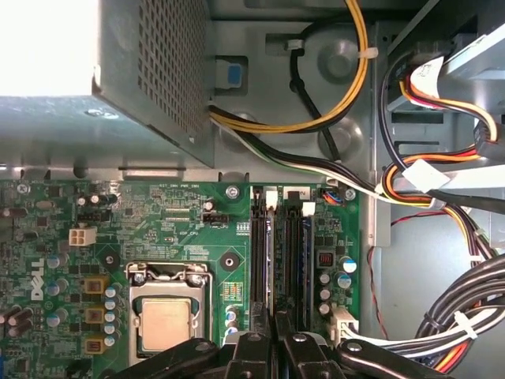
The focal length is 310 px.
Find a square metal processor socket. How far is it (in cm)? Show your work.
Position in the image: (166, 317)
Edge pixels: (140, 324), (191, 324)
Size in the image = 191 - 140 = 51 px
Real size: about 3.1 cm
Distance = focal length * real size / size in the image = 310 * 3.1 / 51 = 18.8 cm
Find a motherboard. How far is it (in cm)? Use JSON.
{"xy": [120, 272], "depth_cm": 19.4}
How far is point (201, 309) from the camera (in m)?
0.189
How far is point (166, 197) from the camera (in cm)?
19.5
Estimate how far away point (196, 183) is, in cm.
19.5
